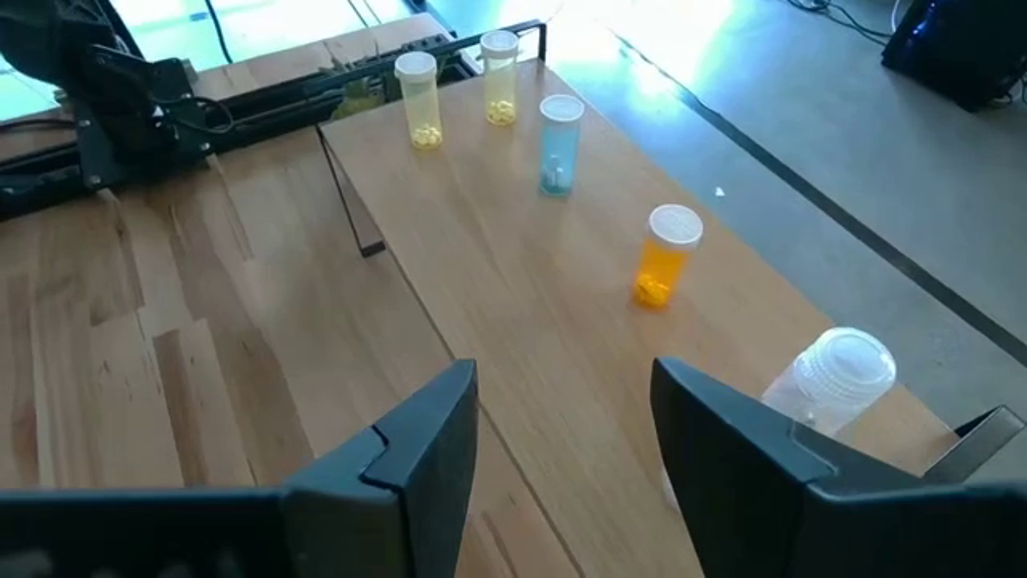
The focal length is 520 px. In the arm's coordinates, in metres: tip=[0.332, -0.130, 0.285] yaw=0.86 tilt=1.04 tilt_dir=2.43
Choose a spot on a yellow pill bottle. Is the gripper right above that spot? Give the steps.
Yellow pill bottle: at (414, 65)
Going straight down, the gripper lands: below the image
Gap right in the image ≈ -0.083 m
Gap up in the image ≈ 0.271 m
Image right, in the arm's axes = (cos(yaw), sin(yaw)) = (cos(0.86), sin(0.86)) = (0.652, 0.758)
Image up, in the arm's axes = (-sin(yaw), cos(yaw)) = (-0.758, 0.652)
Move = gap right × image right + gap up × image up = -0.083 × (0.652, 0.758) + 0.271 × (-0.758, 0.652) = (-0.260, 0.114) m
New position = tip + move = (0.332, -0.130) + (-0.260, 0.114) = (0.072, -0.016) m
Length of the move = √((-0.260)² + 0.114²) = 0.284 m
Lined up (within 0.02 m)? 0.284 ≥ 0.02, so no
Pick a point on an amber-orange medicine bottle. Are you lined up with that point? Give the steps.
Amber-orange medicine bottle: at (676, 223)
Going straight down, the gripper lands: below the image
Gap right in the image ≈ 0.064 m
Gap up in the image ≈ 0.133 m
Image right, in the arm's axes = (cos(yaw), sin(yaw)) = (cos(0.86), sin(0.86)) = (0.652, 0.758)
Image up, in the arm's axes = (-sin(yaw), cos(yaw)) = (-0.758, 0.652)
Move = gap right × image right + gap up × image up = 0.064 × (0.652, 0.758) + 0.133 × (-0.758, 0.652) = (-0.059, 0.135) m
New position = tip + move = (0.332, -0.130) + (-0.059, 0.135) = (0.273, 0.005) m
Length of the move = √((-0.059)² + 0.135²) = 0.147 m
Lined up (within 0.02 m)? 0.147 ≥ 0.02, so no
